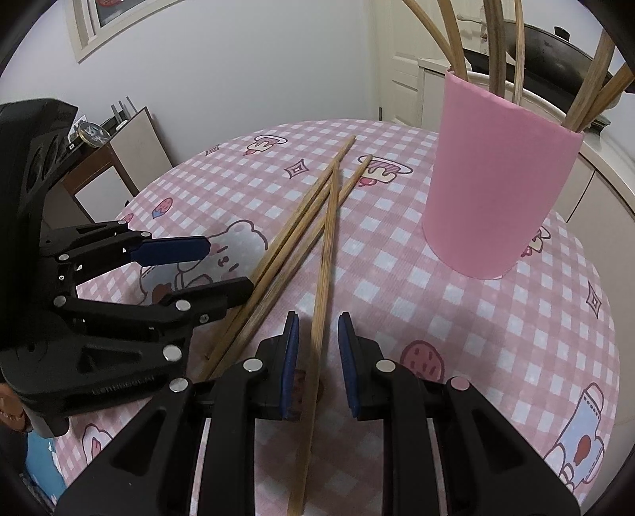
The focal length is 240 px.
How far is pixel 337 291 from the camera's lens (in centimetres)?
14.3

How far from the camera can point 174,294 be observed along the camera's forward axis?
99 mm

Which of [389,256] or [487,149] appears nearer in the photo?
[487,149]

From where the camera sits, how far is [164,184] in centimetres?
25.9

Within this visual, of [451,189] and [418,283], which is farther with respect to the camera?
[418,283]

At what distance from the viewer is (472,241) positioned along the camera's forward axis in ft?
0.381

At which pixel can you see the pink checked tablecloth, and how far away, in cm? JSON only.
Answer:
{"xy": [476, 318], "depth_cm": 11.8}

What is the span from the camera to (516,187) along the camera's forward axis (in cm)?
7.8

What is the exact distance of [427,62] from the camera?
331 millimetres

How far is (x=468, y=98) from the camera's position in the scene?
2.78 inches

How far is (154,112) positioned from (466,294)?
1603 mm

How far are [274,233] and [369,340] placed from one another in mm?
109

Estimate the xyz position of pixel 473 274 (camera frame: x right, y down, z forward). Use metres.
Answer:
(0.099, 0.010, 0.132)

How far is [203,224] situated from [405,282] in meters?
0.169

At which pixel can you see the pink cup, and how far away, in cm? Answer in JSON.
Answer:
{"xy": [500, 191], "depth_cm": 8.5}

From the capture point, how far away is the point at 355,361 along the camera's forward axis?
0.281 ft

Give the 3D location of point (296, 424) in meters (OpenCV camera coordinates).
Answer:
(-0.010, 0.081, 0.100)

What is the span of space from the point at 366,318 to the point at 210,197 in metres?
0.183
